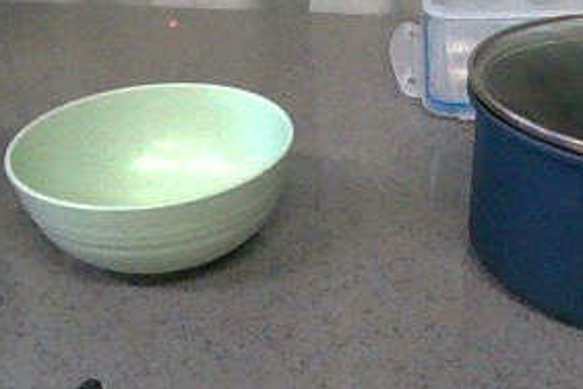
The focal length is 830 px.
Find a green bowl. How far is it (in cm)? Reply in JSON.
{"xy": [147, 178], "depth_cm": 44.1}
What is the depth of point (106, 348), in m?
0.345
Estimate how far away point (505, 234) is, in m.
0.363
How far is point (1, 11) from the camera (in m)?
0.748
